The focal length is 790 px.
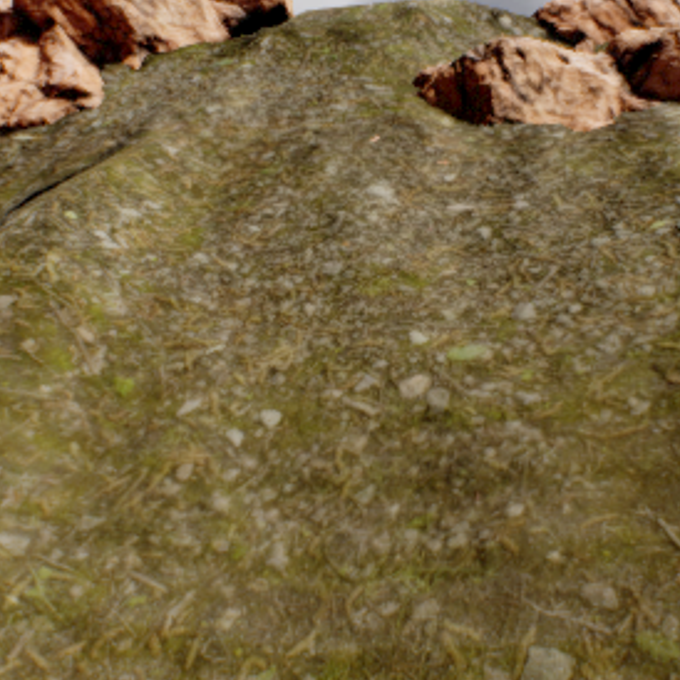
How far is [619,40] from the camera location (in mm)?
54946

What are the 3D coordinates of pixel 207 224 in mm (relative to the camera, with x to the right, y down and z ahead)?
(-7422, -6834, 45355)

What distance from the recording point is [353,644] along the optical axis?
22243mm

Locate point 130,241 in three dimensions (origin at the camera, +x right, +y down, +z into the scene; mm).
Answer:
(-10990, -5495, 42809)

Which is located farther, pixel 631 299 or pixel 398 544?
pixel 631 299

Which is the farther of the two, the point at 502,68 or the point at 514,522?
the point at 502,68

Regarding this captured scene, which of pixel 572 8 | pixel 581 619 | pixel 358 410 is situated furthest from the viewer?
pixel 572 8

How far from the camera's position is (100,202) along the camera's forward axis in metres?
44.9

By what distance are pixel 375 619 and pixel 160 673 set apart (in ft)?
19.0

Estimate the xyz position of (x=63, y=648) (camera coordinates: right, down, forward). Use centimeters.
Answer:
(-740, 812, 2385)

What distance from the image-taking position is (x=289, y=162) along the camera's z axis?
51.5 metres

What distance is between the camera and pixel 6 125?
6671 cm

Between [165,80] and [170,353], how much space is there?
4045 centimetres

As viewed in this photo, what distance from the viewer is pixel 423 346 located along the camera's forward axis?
3320 cm

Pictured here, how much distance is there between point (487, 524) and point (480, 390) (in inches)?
263

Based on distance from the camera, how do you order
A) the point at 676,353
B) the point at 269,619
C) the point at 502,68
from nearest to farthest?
the point at 269,619
the point at 676,353
the point at 502,68

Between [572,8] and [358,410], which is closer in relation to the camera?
[358,410]

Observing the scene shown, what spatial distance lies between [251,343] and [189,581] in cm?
1265

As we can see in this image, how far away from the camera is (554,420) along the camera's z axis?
2722 cm

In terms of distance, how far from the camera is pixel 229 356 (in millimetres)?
35385

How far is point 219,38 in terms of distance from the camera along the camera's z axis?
7445 cm

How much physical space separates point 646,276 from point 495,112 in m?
24.7

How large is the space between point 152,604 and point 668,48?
48736mm
